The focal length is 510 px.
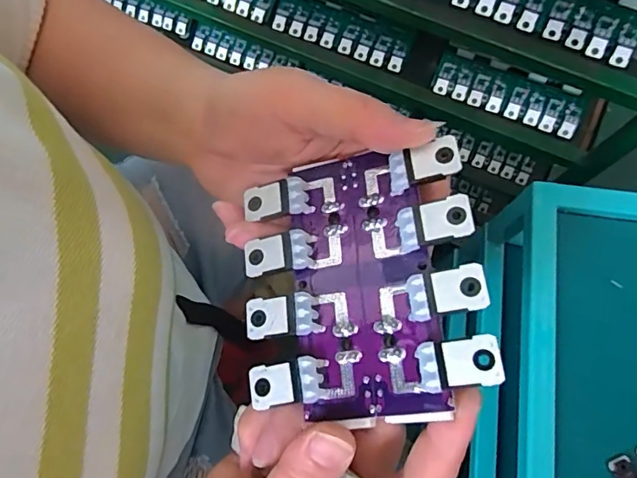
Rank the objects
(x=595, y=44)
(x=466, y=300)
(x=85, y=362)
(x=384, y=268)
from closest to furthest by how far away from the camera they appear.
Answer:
(x=466, y=300)
(x=384, y=268)
(x=85, y=362)
(x=595, y=44)

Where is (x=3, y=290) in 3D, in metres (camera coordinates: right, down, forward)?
(-0.120, 0.020, 0.189)

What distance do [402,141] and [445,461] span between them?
0.116m

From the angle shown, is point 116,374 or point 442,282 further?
point 116,374

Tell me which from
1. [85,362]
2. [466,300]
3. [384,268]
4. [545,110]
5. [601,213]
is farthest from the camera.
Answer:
[545,110]

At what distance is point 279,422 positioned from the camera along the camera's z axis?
0.692ft

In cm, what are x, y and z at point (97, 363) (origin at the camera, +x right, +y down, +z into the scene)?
(-9.9, 5.5, 22.3)

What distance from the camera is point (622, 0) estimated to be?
511 millimetres

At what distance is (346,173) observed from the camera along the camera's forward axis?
8.35 inches

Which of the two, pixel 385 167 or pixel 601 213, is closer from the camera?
pixel 385 167

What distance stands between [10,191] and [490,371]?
189 millimetres

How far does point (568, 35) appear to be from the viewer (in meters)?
0.506

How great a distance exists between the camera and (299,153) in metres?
0.219

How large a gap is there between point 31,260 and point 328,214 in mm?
121

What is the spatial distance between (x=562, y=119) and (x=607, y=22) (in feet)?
0.485

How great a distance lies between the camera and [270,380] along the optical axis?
189mm

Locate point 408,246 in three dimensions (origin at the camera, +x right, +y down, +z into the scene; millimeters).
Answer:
(33, 3, 189)

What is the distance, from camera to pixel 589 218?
433mm

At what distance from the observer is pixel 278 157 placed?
218mm

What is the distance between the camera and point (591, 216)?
1.419 ft

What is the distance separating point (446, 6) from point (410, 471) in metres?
0.471

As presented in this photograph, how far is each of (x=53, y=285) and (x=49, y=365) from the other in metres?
0.033
